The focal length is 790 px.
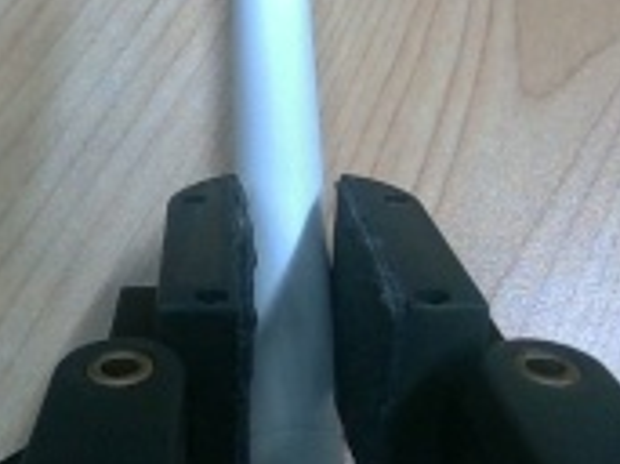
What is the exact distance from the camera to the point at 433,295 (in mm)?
78

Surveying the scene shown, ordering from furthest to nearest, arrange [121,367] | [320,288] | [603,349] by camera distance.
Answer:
1. [603,349]
2. [320,288]
3. [121,367]

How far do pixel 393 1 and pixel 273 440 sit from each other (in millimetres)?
83

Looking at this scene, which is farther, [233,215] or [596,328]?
[596,328]

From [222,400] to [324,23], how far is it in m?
0.078

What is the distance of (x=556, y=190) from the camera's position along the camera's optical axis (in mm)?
128

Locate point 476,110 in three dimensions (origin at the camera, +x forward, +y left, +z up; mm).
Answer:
(132, -27, 20)

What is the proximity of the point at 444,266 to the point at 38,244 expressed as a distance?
0.061 meters

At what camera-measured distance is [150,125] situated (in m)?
0.123

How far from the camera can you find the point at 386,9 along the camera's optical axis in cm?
13.8

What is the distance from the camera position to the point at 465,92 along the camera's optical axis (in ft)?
0.438

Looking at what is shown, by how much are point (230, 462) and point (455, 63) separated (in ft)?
0.272

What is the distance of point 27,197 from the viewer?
11.5cm

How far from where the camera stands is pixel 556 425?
0.066 m

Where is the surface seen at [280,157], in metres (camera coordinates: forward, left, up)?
(0.099, 0.004, 0.009)

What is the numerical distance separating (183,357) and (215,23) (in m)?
0.073

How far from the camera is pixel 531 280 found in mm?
121

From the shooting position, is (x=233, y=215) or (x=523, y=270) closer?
(x=233, y=215)

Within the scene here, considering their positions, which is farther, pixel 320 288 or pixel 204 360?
pixel 320 288

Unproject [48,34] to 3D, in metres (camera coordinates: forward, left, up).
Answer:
(0.127, 0.044, 0.033)

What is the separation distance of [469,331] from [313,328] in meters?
0.023

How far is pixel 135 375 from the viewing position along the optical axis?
0.071m

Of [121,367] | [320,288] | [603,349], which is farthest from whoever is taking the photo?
[603,349]
